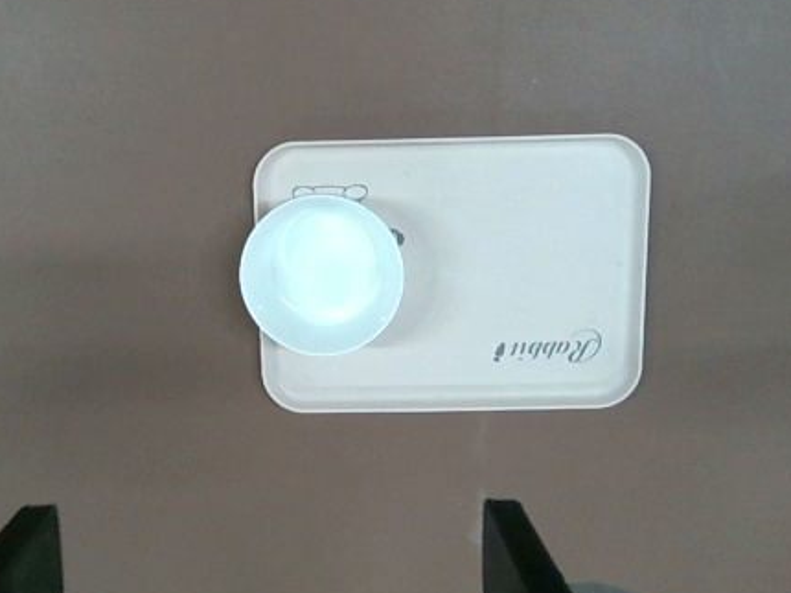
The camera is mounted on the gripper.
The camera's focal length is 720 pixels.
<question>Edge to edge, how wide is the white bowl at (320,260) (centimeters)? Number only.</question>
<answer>12.0</answer>
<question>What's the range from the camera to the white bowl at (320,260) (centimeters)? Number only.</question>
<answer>55.3</answer>
